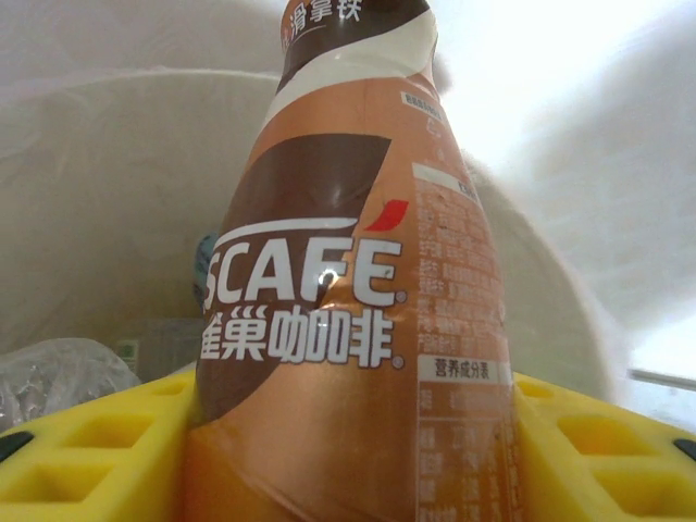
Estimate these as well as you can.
farther from camera (the spot at pixel 25,90 vs the spot at pixel 597,133) = spot at pixel 597,133
depth of the spot at pixel 518,58 (meters) = 0.242
more distant: the spot at pixel 263,41 or the spot at pixel 409,266 = spot at pixel 263,41
the spot at pixel 571,261 depth estimate (meters) = 0.383
